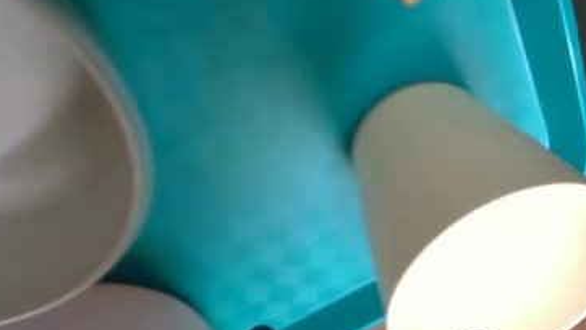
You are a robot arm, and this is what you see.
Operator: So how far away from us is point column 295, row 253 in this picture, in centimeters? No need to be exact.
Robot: 25cm
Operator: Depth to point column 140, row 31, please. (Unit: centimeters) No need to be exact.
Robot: 18cm
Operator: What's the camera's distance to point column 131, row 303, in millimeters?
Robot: 226mm
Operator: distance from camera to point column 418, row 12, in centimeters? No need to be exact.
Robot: 18cm
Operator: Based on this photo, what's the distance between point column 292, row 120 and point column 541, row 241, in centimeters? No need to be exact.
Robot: 10cm
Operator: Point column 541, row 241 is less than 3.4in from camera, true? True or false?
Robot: False
